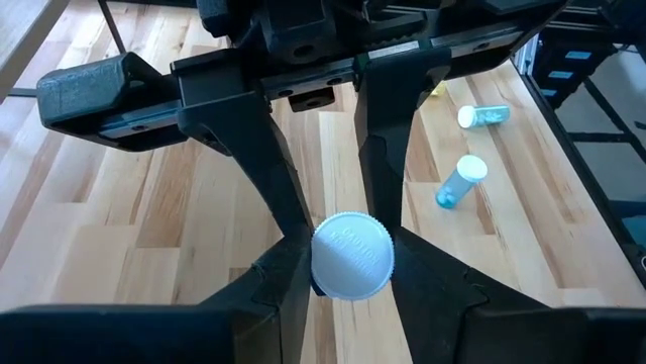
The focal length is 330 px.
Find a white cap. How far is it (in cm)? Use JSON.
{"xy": [351, 256], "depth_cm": 9.6}
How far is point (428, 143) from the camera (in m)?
0.394
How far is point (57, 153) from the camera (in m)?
0.322
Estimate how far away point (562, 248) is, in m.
0.336
